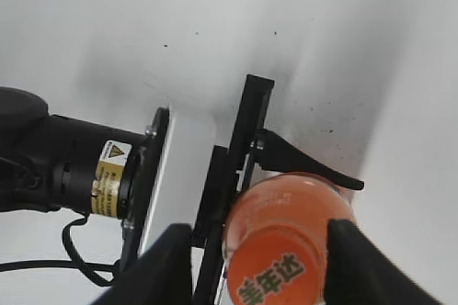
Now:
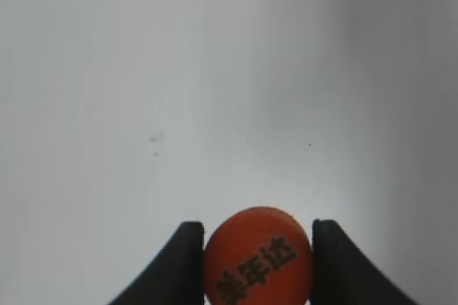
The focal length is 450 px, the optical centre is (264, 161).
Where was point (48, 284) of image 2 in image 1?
[431, 244]
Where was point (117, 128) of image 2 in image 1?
out of view
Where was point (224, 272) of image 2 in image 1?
moved
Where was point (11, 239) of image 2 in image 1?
[415, 204]
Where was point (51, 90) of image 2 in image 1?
out of view
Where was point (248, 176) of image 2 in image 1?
out of view
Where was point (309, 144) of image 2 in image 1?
out of view
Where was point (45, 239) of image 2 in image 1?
[443, 212]
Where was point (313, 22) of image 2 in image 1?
out of view
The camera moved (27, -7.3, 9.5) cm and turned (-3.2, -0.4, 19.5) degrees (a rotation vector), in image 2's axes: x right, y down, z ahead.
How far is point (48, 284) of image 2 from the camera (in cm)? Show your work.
Same point in image 1: (431, 244)
Lens distortion: small
Without the rotation = (431, 244) rotated by (3.2, 0.4, -19.5) degrees = (448, 158)
Shift in x = 448 - 48 = 400 px
Pixels from centre = 448 - 264 = 184 px
Depth = (focal length * move right - pixels from centre * move ahead) / shift = (450 * 27 - 184 * 9.5) / 400 = (12150 - 1748) / 400 = 10402 / 400 = 26.0 cm
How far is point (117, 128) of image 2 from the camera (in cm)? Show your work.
Same point in image 1: out of view, so can't triangulate
Depth: about 24.5 cm
